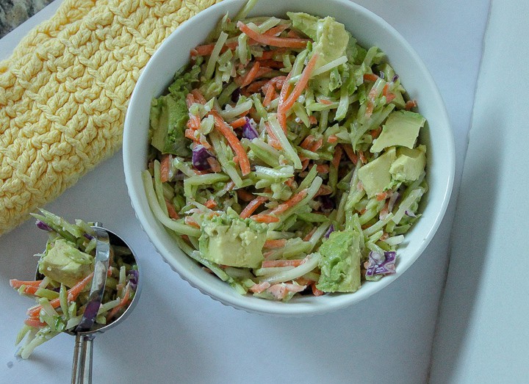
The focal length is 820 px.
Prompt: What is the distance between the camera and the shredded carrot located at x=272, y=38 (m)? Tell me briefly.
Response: Roughly 0.404 m from the viewpoint.

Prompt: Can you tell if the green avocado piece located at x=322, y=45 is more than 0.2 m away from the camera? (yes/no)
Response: Yes.

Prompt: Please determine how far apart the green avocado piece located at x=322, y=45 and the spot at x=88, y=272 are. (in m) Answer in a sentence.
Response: My estimate is 0.161 m.

